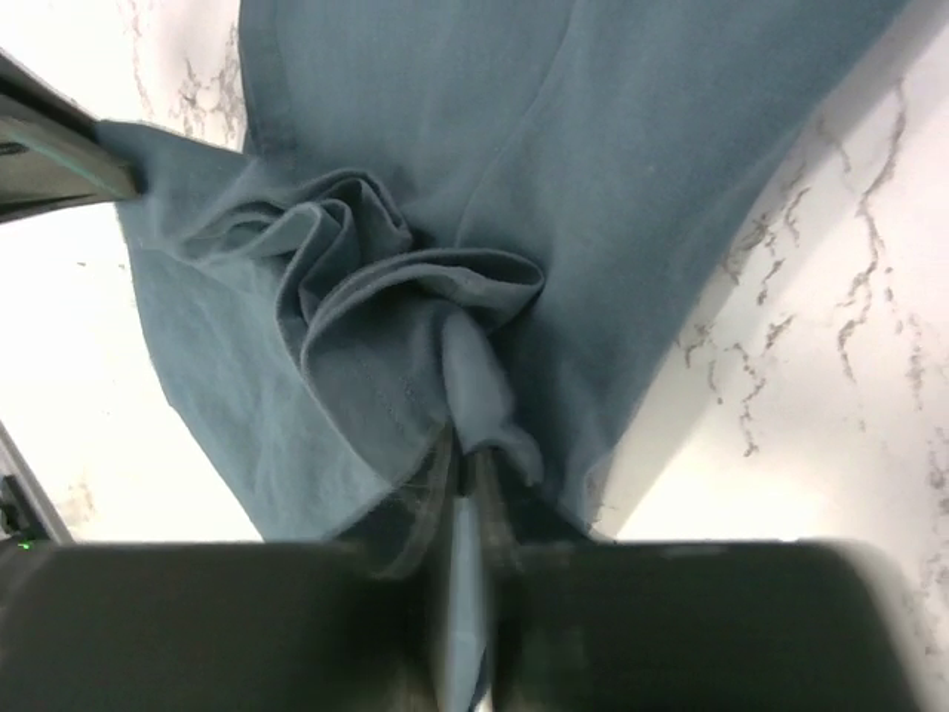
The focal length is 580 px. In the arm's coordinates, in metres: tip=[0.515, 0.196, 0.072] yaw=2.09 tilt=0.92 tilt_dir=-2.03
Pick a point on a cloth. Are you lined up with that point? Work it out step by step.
Cloth: at (469, 226)
Going straight down, the gripper lands at: (544, 406)
Error right in the picture ≈ -0.030 m
Error up in the picture ≈ 0.058 m
Picture right, in the arm's axes = (cos(yaw), sin(yaw)) = (cos(2.09), sin(2.09)) = (-0.496, 0.868)
Picture up, in the arm's axes = (-sin(yaw), cos(yaw)) = (-0.868, -0.496)
Move = error right * picture right + error up * picture up = -0.030 * (-0.496, 0.868) + 0.058 * (-0.868, -0.496) = (-0.035, -0.055) m
New position = tip + move = (0.515, 0.196) + (-0.035, -0.055) = (0.480, 0.141) m
Distance to move = sqrt((-0.035)^2 + (-0.055)^2) = 0.065 m
Lined up (within 0.02 m)? 0.065 >= 0.02, so no
